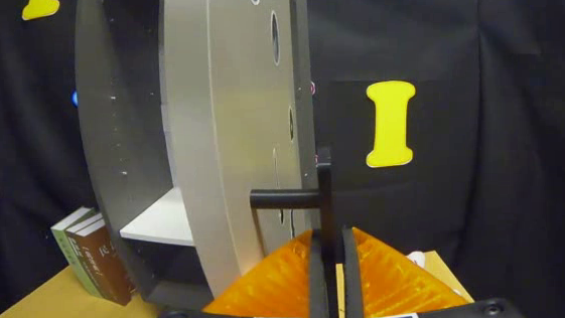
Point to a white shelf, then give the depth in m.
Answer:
(164, 218), 0.608 m

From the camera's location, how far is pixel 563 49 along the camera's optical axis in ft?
1.86

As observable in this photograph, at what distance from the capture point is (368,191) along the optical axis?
1.08 metres

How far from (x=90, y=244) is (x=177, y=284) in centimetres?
21.3

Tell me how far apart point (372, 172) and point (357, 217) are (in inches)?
7.81

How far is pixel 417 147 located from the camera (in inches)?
40.87

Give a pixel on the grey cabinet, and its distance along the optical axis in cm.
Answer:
(120,118), 56.0 cm

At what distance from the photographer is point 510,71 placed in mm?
841

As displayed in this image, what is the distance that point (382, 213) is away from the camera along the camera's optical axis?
3.675 ft

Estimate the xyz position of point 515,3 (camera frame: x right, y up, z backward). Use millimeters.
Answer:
(705, 510, -709)

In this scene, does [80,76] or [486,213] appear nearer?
[80,76]

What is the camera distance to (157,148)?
28.04 inches

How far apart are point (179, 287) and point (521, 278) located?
3.539 feet

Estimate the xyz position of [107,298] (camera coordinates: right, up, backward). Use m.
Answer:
(-0.462, -0.444, -0.700)

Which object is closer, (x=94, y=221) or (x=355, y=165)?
(x=94, y=221)

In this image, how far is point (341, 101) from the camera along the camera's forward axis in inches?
38.27

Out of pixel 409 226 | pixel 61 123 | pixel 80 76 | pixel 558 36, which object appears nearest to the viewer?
pixel 80 76

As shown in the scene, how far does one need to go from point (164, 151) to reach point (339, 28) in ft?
2.07

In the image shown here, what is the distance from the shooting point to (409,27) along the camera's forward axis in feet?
2.92

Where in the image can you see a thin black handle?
(320, 198)
